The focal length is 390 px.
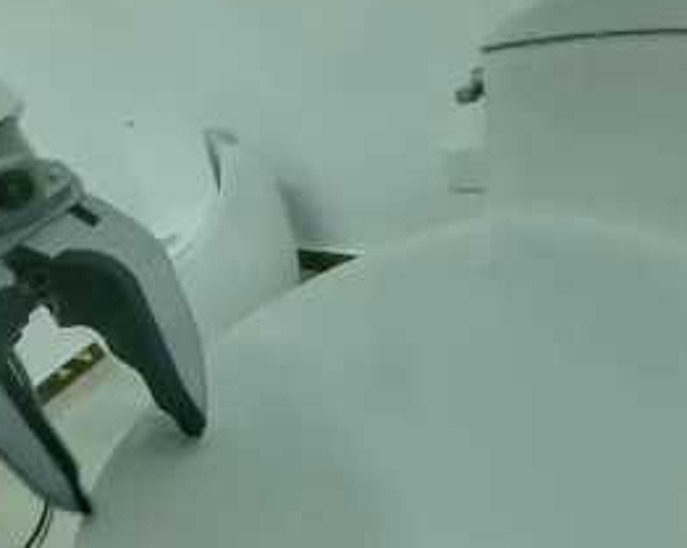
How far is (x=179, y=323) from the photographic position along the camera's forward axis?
0.151 m

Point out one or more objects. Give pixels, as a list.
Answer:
- white ceramic cistern (675,79)
- white oval plastic toilet lid (533,447)

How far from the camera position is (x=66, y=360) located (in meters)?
1.321

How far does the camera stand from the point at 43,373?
4.109ft

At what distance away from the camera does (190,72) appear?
1.237 metres

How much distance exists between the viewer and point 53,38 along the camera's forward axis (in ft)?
3.802

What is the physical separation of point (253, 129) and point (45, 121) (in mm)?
743

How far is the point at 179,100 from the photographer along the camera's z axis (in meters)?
1.364

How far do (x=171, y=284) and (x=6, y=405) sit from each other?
8.1 cm

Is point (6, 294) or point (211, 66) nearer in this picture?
point (6, 294)

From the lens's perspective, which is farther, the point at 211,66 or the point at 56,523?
the point at 211,66

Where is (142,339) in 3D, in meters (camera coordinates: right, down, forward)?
(-0.082, 0.025, 0.148)

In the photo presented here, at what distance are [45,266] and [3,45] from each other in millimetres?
1614

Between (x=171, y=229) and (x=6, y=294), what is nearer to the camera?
(x=6, y=294)

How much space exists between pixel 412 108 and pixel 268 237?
460mm

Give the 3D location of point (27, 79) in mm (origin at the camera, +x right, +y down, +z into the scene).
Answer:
(-1030, -769, 1112)

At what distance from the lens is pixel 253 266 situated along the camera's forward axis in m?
0.995

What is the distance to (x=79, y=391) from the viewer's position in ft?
4.076
